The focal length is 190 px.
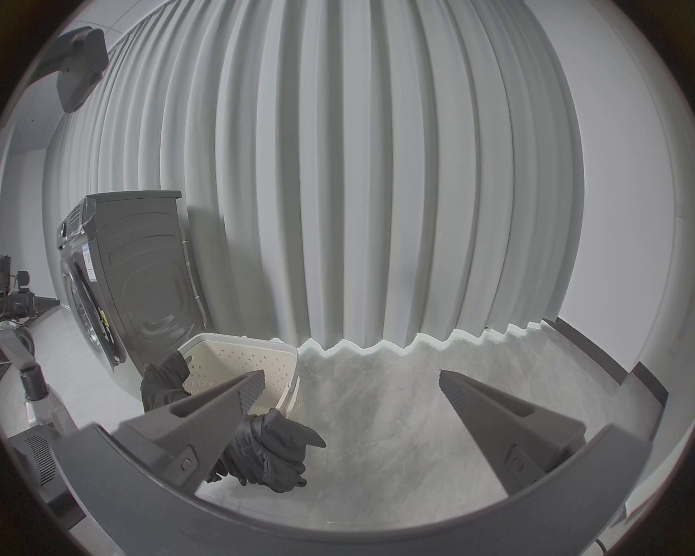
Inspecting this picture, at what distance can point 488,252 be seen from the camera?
805mm

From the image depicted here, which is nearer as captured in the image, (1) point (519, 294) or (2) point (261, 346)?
(2) point (261, 346)

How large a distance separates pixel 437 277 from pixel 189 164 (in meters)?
1.299

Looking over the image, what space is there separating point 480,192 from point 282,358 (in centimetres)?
105.8

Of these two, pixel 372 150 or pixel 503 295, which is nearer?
pixel 372 150

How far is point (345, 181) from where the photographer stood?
0.744m

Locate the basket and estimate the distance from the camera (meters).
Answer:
(239, 357), 0.527 meters

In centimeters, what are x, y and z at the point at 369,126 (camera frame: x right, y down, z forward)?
(8.4, -58.5, 60.6)

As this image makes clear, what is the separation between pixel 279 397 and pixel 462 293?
93.4 centimetres

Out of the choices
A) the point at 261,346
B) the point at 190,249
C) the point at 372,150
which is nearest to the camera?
the point at 261,346

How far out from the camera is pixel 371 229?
0.751 metres

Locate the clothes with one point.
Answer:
[267,448]

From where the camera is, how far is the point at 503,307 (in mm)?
899

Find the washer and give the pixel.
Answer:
(137, 274)

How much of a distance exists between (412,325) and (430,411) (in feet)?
1.364

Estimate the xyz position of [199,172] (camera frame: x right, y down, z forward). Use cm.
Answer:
(-68.8, -49.1, 66.2)

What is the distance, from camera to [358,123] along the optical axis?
2.057 ft

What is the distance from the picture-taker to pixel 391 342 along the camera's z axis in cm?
97.2

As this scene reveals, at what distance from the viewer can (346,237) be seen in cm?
81.8

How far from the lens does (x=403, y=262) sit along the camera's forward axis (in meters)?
0.820
